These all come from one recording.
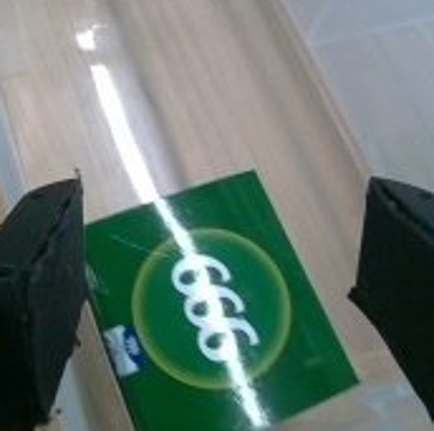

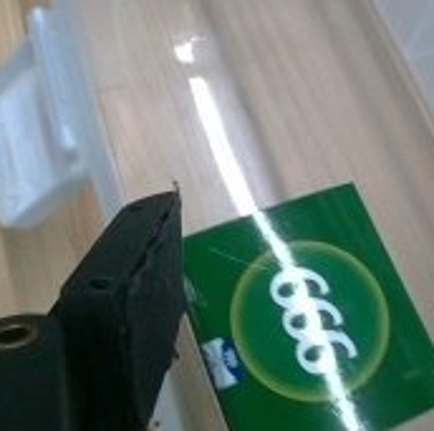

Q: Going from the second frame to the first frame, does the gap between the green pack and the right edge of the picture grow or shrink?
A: grow
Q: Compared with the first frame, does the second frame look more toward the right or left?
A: left
